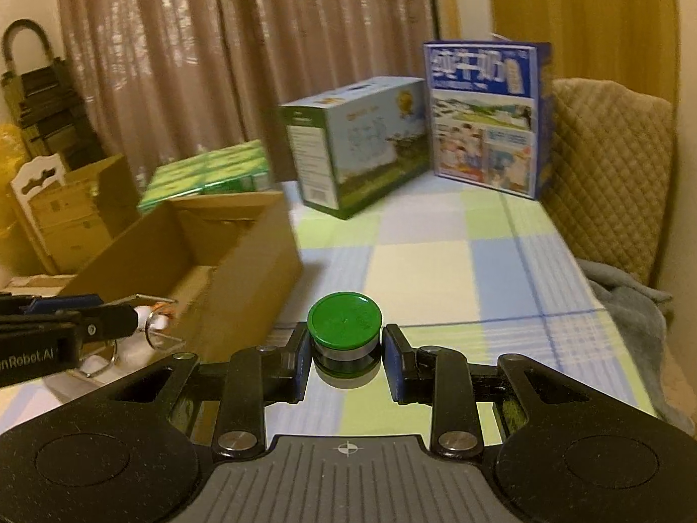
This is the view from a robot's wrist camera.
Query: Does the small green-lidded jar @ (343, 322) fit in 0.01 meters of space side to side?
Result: no
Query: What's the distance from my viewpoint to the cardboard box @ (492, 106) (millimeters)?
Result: It's roughly 594 millimeters from the lens.
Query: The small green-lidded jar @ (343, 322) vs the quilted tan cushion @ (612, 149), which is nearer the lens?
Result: The small green-lidded jar, by the look of it.
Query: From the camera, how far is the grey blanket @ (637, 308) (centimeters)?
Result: Depth: 62 centimeters.
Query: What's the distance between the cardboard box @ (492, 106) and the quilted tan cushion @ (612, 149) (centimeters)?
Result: Close to 32 centimeters.
